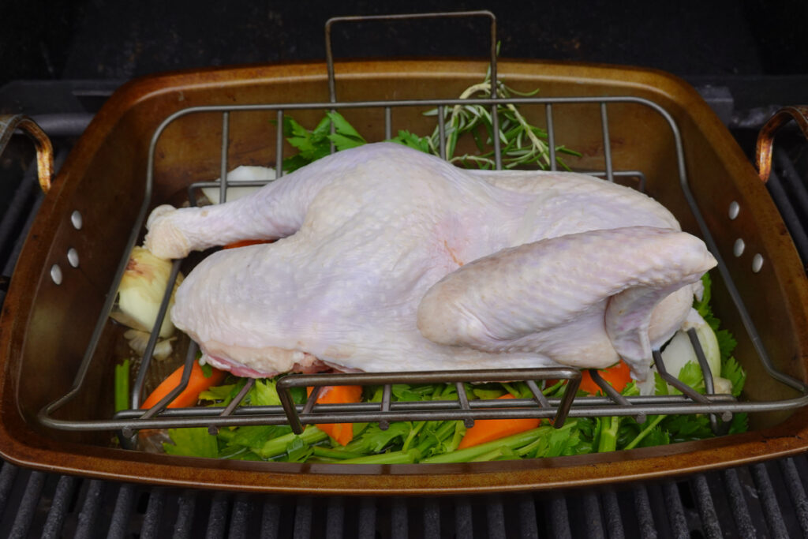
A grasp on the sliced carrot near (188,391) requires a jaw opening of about 27 mm.
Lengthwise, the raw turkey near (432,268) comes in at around 341 mm.
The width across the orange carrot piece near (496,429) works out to 26 mm.
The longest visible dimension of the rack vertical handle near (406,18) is 120 mm.
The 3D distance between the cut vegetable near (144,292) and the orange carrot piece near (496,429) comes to 258 mm.
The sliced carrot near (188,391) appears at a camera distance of 585 mm.
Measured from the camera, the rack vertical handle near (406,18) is 581 mm away.
